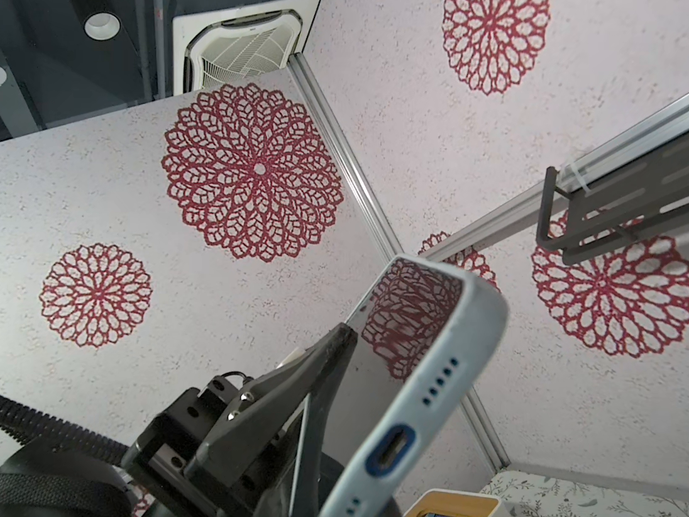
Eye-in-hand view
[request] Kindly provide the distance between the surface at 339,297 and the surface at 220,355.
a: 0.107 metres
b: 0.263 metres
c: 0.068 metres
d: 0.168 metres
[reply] b: 0.263 metres
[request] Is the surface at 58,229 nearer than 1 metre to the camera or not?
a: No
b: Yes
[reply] b: Yes
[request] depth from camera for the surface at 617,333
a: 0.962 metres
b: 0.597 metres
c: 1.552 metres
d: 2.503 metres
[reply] b: 0.597 metres
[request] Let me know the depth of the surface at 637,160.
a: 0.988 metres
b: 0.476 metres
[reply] b: 0.476 metres
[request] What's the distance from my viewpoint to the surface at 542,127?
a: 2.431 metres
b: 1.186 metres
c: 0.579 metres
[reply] c: 0.579 metres
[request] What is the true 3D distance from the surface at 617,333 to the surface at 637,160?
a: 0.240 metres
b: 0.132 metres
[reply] a: 0.240 metres
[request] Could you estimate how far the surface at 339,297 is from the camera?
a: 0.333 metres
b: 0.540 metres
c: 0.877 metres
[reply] c: 0.877 metres
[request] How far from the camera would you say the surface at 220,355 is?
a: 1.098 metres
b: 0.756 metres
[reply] b: 0.756 metres
